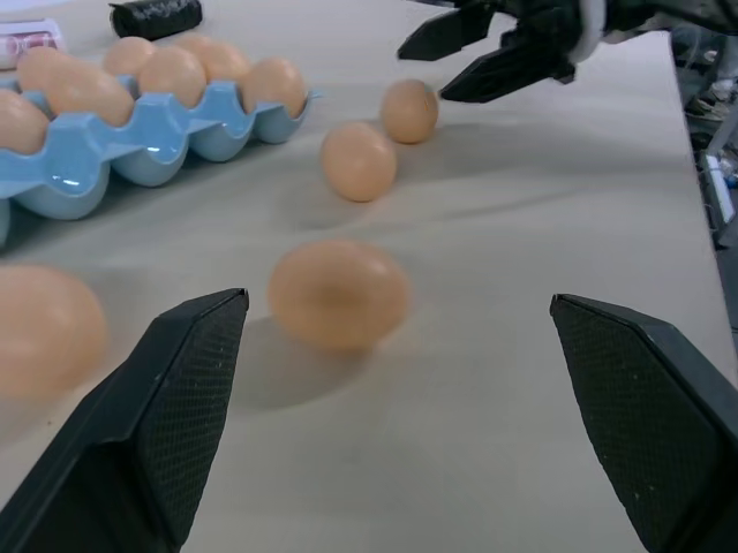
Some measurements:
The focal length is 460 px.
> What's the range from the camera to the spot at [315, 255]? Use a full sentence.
Measured from the camera, the spot at [315, 255] is 0.161 meters away.
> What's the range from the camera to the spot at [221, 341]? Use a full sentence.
Measured from the camera, the spot at [221, 341] is 0.086 meters away.
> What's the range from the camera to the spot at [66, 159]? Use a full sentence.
Measured from the camera, the spot at [66, 159] is 0.219 meters away.
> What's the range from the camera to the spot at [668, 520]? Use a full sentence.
Measured from the camera, the spot at [668, 520] is 0.064 meters away.
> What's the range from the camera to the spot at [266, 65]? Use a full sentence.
Measured from the camera, the spot at [266, 65] is 0.287 meters away.
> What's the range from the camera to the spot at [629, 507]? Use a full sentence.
Measured from the camera, the spot at [629, 507] is 0.072 meters away.
